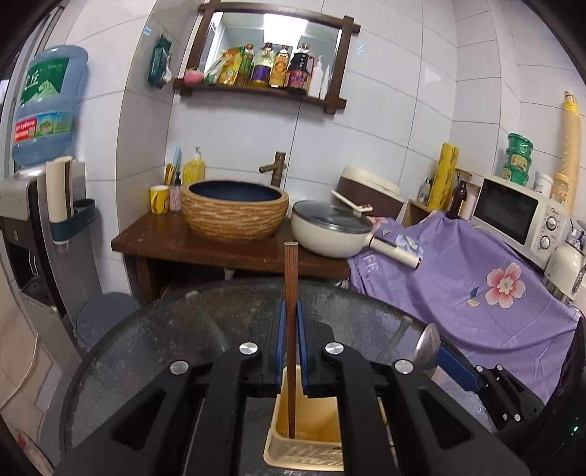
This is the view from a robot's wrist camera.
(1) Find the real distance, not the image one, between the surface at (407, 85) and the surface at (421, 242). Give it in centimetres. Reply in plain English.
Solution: Around 83.7 centimetres.
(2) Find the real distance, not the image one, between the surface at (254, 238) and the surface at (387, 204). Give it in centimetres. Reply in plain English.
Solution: Around 56.2 centimetres.
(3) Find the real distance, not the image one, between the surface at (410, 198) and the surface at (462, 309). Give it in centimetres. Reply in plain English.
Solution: Around 75.3 centimetres.
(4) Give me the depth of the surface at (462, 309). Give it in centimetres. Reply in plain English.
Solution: About 55.9 centimetres from the camera.
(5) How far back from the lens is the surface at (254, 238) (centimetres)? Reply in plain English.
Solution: 70.2 centimetres or so.
